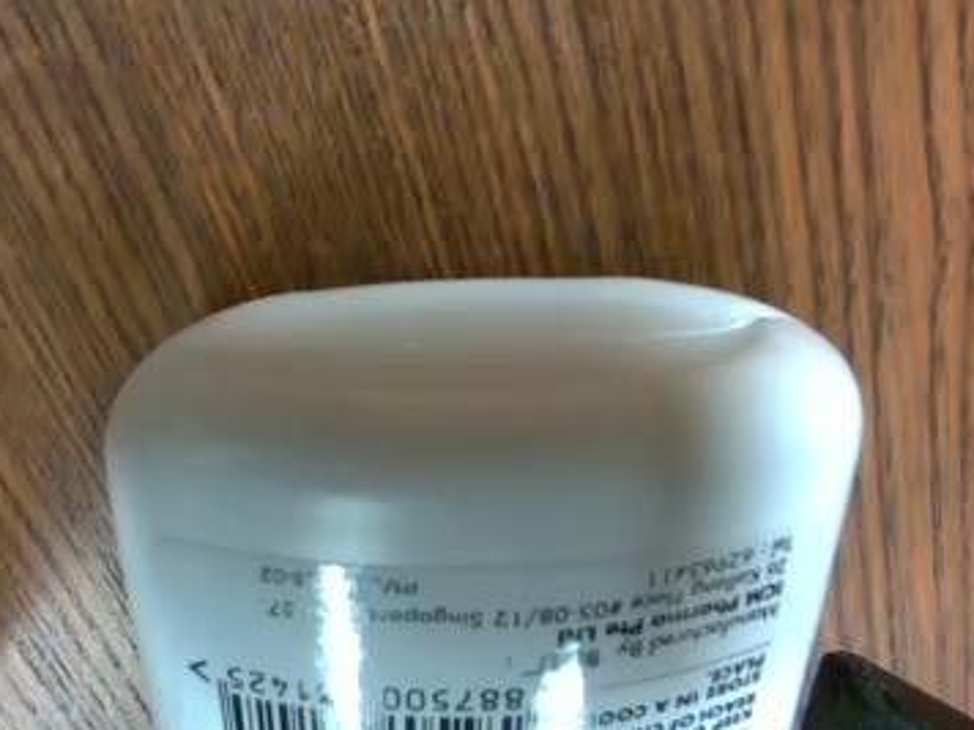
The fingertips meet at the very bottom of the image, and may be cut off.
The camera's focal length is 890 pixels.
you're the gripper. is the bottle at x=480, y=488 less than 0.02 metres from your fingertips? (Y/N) N
